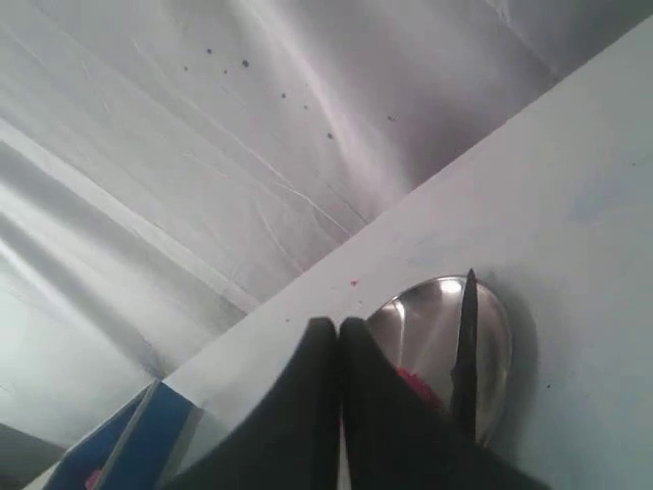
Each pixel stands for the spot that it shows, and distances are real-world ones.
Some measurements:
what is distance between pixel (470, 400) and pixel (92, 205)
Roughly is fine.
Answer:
About 889 mm, straight-line.
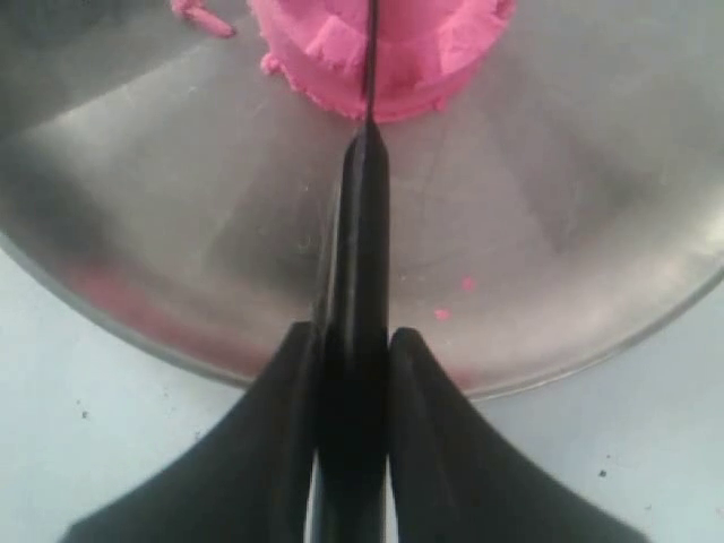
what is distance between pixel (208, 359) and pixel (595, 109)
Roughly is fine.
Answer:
About 142 mm, straight-line.
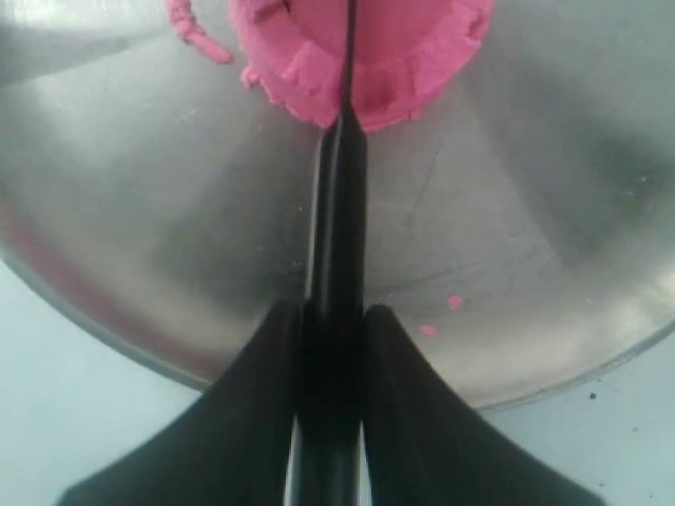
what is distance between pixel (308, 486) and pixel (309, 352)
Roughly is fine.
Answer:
About 26 mm, straight-line.
